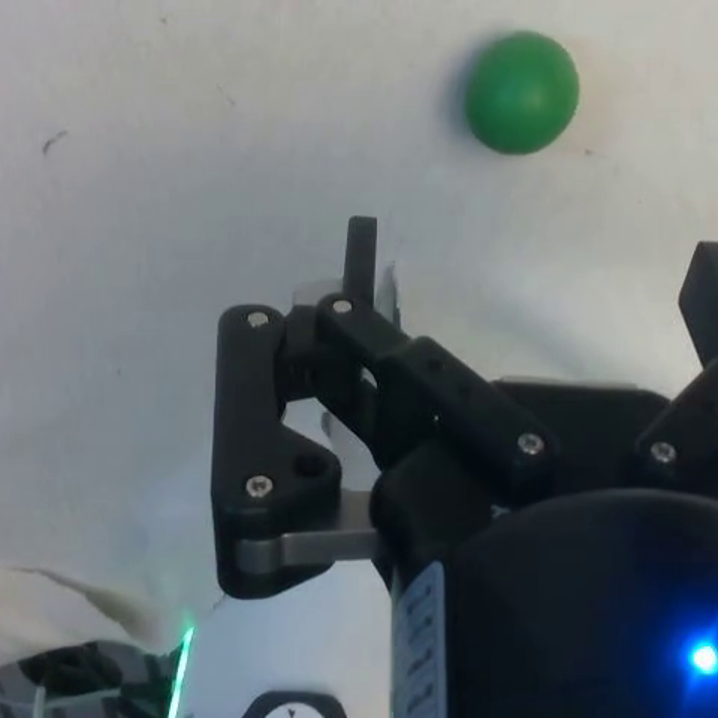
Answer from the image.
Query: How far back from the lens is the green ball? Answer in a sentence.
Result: The distance from the camera to the green ball is 0.324 m.
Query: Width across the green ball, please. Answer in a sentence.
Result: A gripper closing on the green ball needs an opening of about 0.040 m.
